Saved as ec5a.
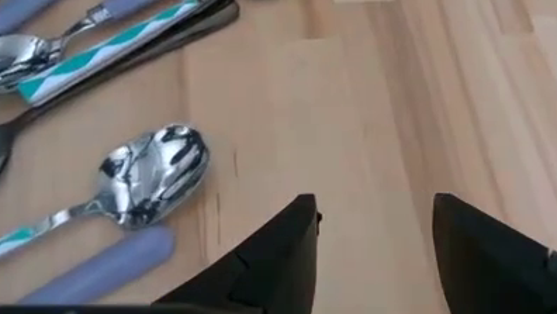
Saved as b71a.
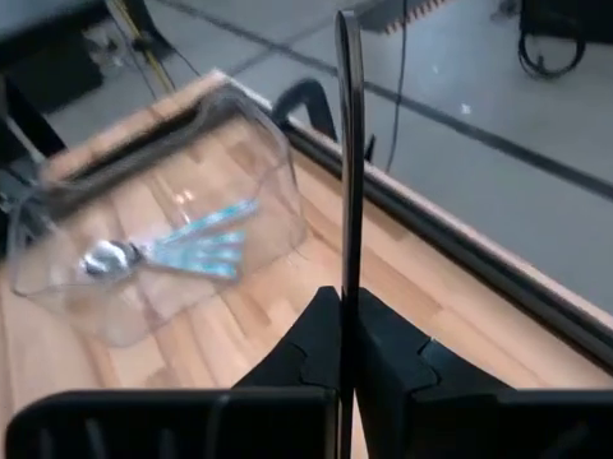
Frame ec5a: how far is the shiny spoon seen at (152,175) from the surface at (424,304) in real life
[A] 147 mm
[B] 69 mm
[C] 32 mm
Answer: [A]
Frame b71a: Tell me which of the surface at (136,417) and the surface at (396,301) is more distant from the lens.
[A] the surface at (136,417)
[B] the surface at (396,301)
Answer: [B]
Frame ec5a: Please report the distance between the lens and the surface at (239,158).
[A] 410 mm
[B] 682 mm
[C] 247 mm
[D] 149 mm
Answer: [C]
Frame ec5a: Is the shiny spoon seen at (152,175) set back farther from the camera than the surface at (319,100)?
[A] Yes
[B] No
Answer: [B]
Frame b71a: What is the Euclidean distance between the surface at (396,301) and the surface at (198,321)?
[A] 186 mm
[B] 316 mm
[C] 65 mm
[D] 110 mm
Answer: [A]
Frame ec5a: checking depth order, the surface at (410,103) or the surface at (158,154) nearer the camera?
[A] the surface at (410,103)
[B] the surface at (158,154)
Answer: [B]
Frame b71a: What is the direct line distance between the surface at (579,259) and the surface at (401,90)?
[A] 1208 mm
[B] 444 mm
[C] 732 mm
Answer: [A]
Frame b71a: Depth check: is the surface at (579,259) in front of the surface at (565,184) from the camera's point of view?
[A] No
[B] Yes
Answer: [B]
